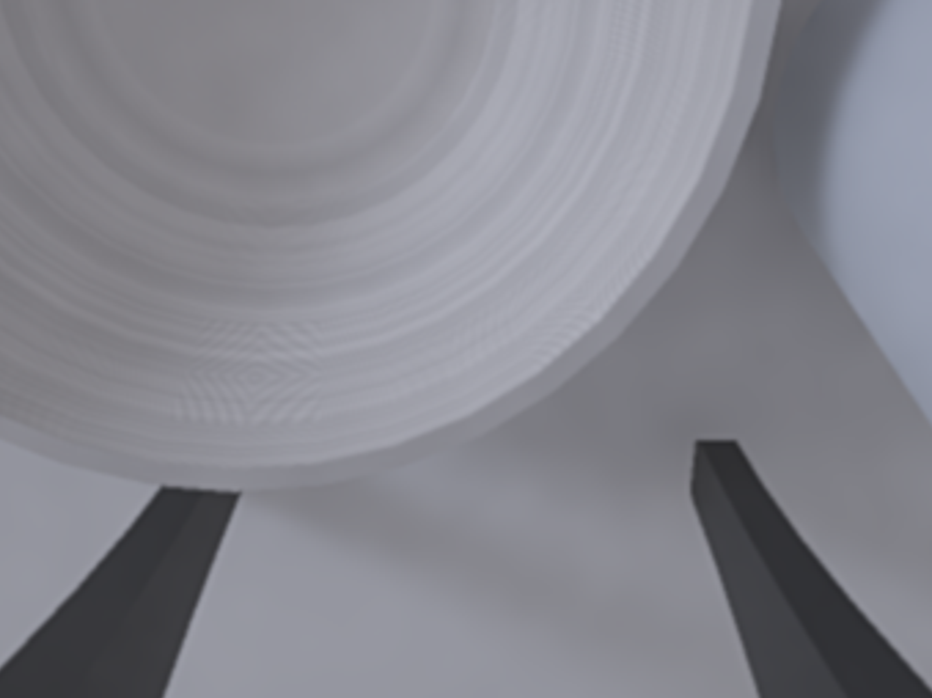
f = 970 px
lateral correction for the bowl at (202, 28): left
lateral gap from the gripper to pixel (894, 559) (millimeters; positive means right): +75
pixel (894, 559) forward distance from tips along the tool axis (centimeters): 0.7
